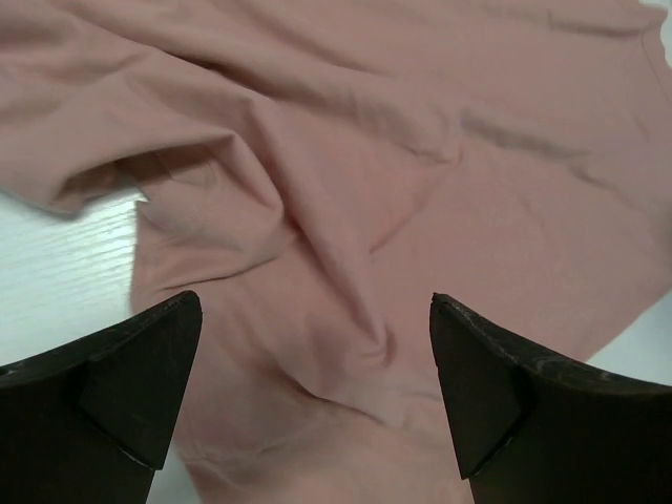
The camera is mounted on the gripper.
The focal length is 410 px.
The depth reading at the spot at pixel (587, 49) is three hundred seventy-four millimetres.
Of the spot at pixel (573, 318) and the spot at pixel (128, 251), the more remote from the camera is the spot at pixel (573, 318).
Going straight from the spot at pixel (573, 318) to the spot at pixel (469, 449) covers two hundred ninety-eight millimetres.
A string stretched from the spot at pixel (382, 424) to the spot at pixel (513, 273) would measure one hundred fifty-seven millimetres.
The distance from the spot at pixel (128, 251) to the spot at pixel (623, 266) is four hundred ten millimetres.
